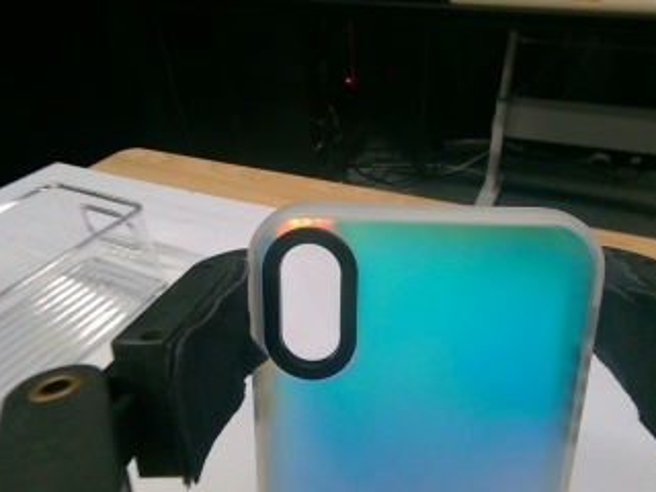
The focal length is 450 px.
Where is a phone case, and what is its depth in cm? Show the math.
Position in the image: (435, 406)
Edge pixels: (263, 347), (591, 347)
Apparent size = 591 − 263 = 328 px
Real size ≈ 6.5 cm
Distance = focal length × real size / apparent size = 450 × 6.5 / 328 = 8.9 cm
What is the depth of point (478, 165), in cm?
189.2
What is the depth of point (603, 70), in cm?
157.0
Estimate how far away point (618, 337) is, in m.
0.084
